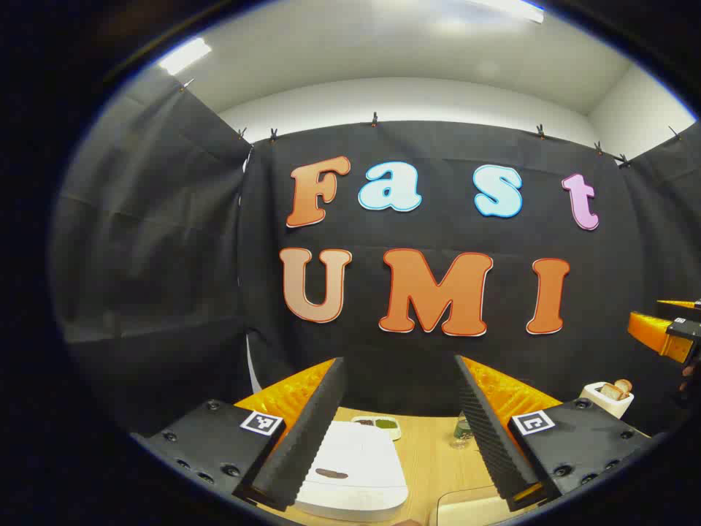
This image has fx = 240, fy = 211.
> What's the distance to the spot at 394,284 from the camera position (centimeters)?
Maybe 78.5 centimeters.
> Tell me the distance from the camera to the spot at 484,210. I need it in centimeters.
The depth is 69.1 centimeters.
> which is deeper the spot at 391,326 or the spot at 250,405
Farther: the spot at 391,326
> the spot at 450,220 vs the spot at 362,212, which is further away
I think the spot at 362,212.
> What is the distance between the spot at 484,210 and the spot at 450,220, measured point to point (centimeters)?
~13.2 centimeters
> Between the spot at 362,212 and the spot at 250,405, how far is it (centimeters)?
Roughly 85.9 centimeters.
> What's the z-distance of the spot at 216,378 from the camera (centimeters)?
I'd estimate 78.8 centimeters.
